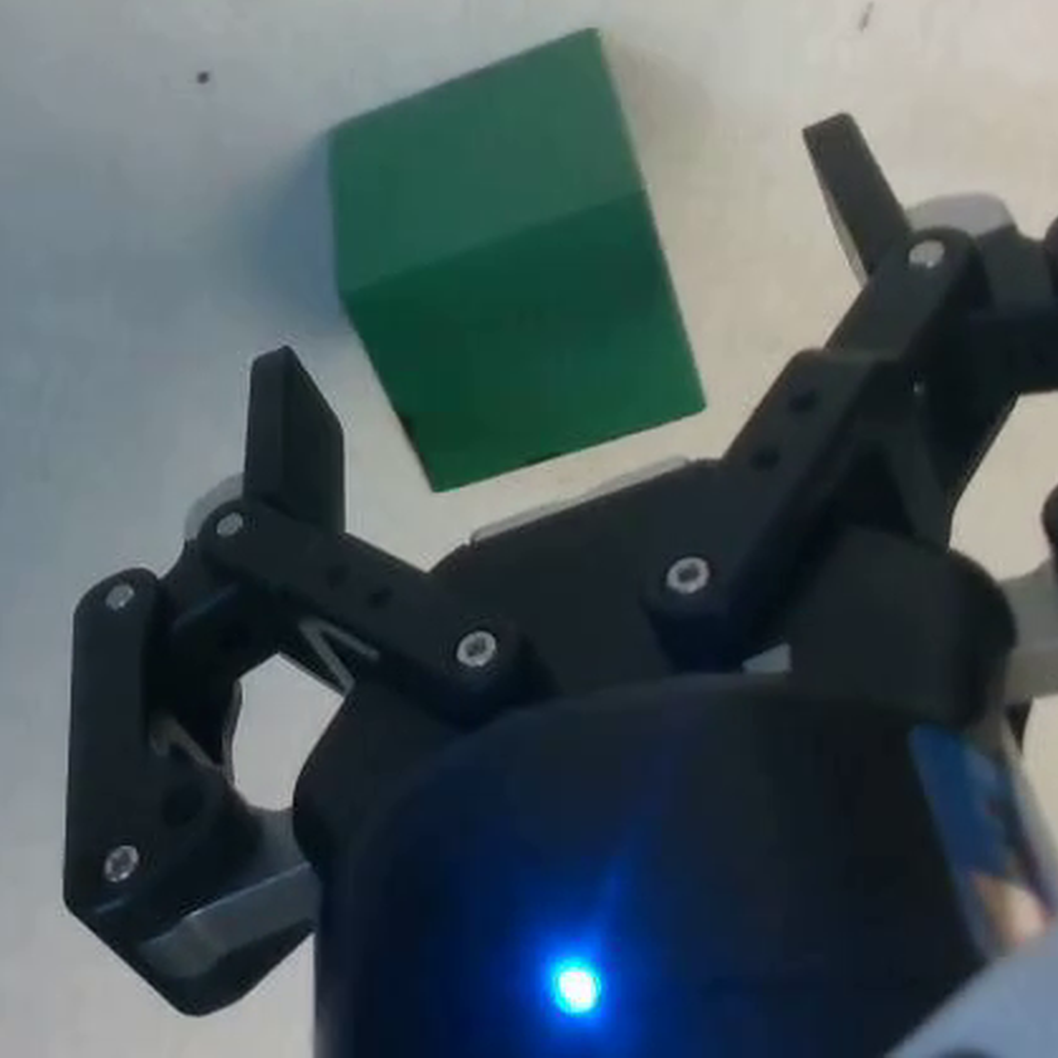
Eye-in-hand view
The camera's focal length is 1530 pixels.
Question: Do you know how wide the green block near (x=511, y=258) is (centimetres)?
Answer: 4.8cm

